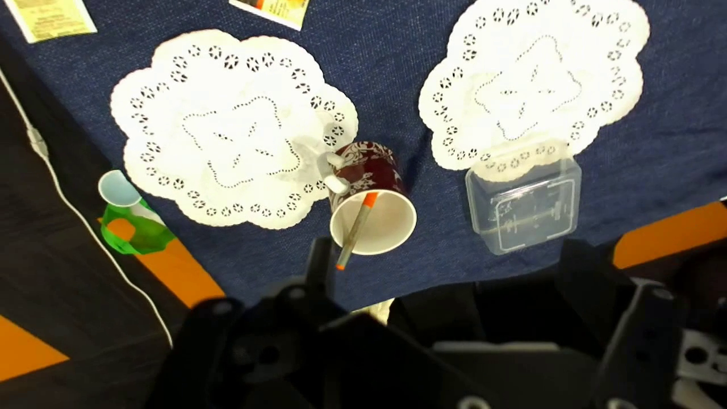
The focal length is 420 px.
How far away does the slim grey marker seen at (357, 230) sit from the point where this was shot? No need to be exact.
About 44 centimetres.
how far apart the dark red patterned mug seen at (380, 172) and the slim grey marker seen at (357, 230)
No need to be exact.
About 6 centimetres.
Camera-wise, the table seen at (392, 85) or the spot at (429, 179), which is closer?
The table seen at (392, 85).
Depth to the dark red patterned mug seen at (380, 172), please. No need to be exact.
About 43 centimetres.
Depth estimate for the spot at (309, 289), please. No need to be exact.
About 12 centimetres.
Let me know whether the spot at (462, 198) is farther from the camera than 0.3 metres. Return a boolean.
True
